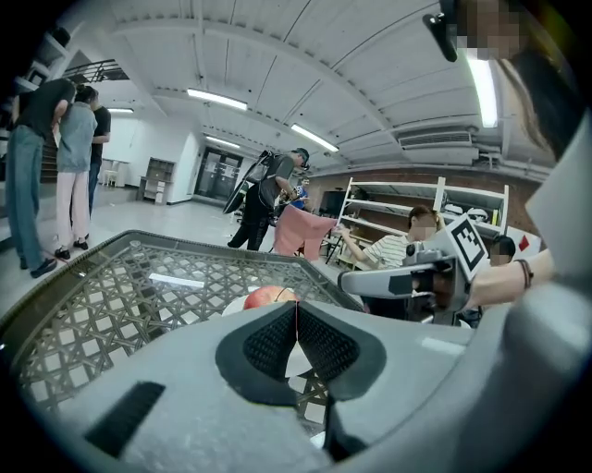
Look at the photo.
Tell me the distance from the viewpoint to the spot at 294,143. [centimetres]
417.3cm
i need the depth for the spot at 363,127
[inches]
93.7in
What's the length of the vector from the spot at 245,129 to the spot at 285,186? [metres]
4.078m
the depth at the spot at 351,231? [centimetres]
317.8cm
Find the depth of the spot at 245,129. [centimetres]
382.7cm
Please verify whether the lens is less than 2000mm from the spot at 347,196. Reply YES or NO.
NO
